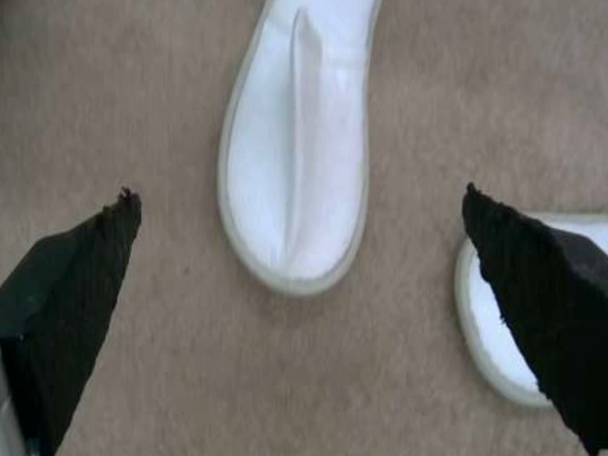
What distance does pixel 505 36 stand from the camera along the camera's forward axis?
384mm

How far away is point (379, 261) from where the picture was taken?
1.016ft

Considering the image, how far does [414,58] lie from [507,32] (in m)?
0.106

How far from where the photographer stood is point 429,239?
32.5 cm

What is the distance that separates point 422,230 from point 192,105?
0.636 feet

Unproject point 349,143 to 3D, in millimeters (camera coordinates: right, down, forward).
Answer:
(34, -48, 297)

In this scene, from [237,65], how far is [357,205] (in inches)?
4.94

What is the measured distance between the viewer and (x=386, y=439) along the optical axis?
288 millimetres

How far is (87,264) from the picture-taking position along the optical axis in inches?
3.59

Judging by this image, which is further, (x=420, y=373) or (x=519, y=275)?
(x=420, y=373)

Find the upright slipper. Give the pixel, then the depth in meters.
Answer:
(300,134), 0.281 meters

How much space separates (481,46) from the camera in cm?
37.4

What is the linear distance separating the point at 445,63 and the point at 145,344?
0.303 meters

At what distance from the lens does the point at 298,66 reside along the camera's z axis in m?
0.279

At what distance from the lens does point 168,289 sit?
0.266 meters

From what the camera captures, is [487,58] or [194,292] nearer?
[194,292]

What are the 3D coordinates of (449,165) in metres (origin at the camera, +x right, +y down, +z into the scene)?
(0.121, -0.040, 0.342)
